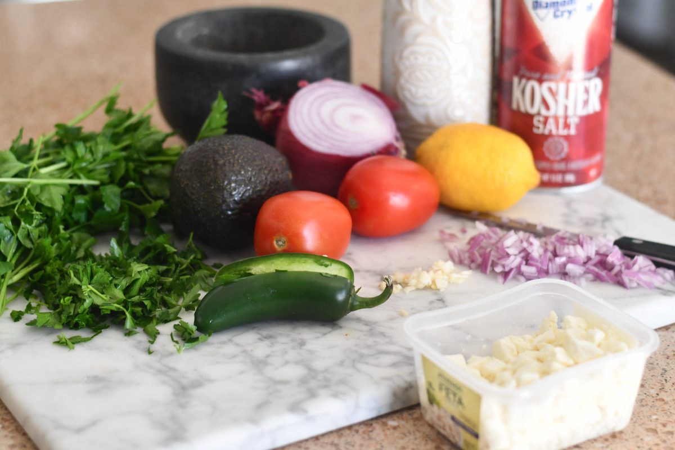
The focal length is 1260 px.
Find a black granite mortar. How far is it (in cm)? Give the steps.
Location: (243, 61)
Endpoints: (156, 83), (348, 37)
Span in the image = √((348 - 156)² + (83 - 37)²) = 197 px
Actual span ≈ 13.4 cm
Depth = focal length × actual span / span in the image = 1260 × 13.4 / 197 = 85.7 cm
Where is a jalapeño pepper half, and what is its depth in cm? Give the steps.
Location: (282, 300)
Endpoints: (197, 307), (391, 288)
Span in the image = √((391 - 197)² + (307 - 288)²) = 195 px
Actual span ≈ 10.6 cm
Depth = focal length × actual span / span in the image = 1260 × 10.6 / 195 = 68.5 cm
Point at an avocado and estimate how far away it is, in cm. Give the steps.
Location: (225, 188)
Endpoints: (176, 230), (274, 148)
Span in the image = √((274 - 176)² + (230 - 148)²) = 128 px
Actual span ≈ 7.7 cm
Depth = focal length × actual span / span in the image = 1260 × 7.7 / 128 = 75.8 cm
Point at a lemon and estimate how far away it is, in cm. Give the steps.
Location: (478, 166)
Endpoints: (416, 151), (538, 181)
Span in the image = √((538 - 416)² + (181 - 151)²) = 126 px
Actual span ≈ 8.0 cm
Depth = focal length × actual span / span in the image = 1260 × 8.0 / 126 = 80.0 cm
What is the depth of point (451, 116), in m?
0.858
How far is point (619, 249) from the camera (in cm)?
74.2
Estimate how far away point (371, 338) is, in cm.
68.4
